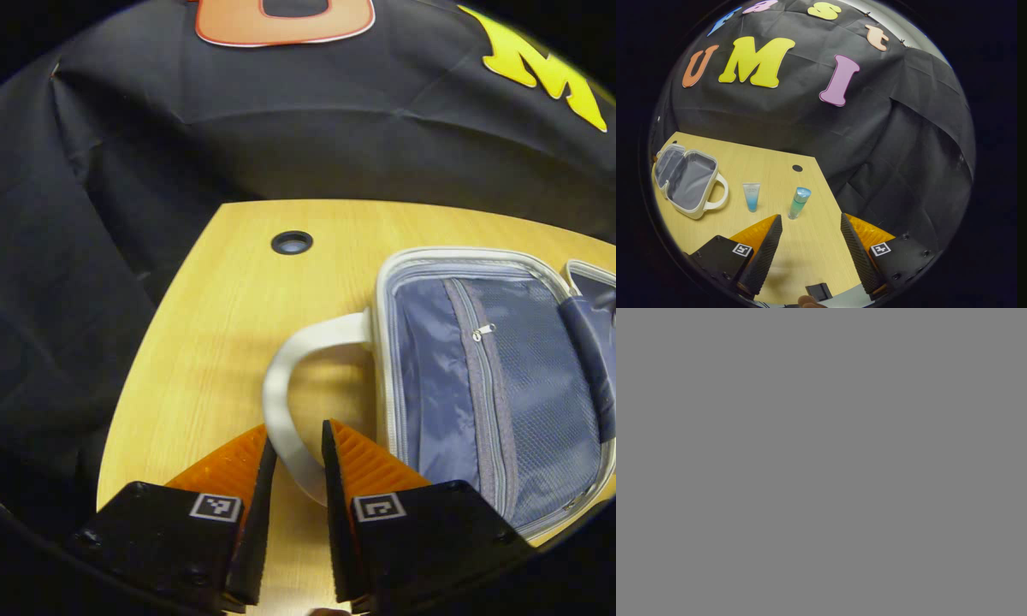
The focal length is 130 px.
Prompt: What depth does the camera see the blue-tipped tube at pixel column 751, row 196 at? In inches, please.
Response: 12.0 in

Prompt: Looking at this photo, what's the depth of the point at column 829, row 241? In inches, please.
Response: 12.9 in

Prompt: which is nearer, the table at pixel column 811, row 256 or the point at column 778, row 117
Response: the table at pixel column 811, row 256

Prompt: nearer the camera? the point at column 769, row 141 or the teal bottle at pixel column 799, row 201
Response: the teal bottle at pixel column 799, row 201

